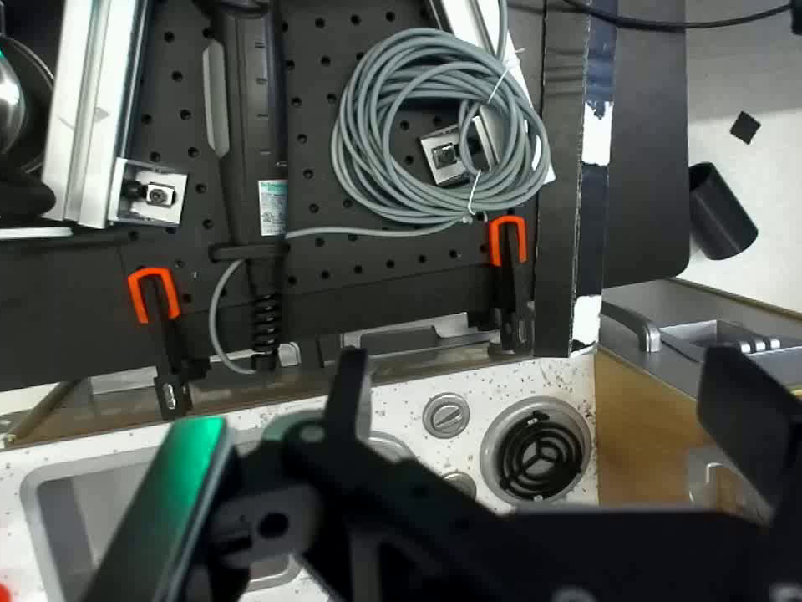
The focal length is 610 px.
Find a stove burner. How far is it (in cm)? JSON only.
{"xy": [540, 458], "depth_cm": 69.0}
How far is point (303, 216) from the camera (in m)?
0.459
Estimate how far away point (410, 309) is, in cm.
49.9
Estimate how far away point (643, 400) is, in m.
0.607
